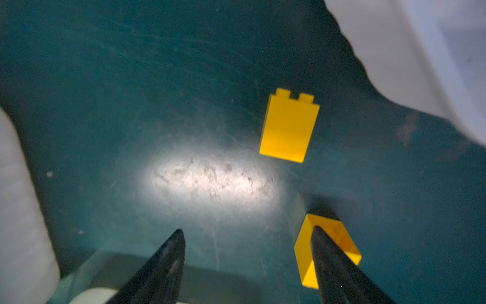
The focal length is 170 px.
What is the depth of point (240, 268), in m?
0.17
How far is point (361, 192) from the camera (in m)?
0.14
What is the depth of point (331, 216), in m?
0.15
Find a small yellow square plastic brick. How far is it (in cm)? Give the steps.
Pixel: (291, 116)
Edges: (265, 120), (312, 130)
Apparent size = sqrt((312 - 265)^2 + (130 - 120)^2) = 48 px
Real size ≈ 3.2 cm
Distance = focal length * real size / apparent size = 170 * 3.2 / 48 = 11.3 cm
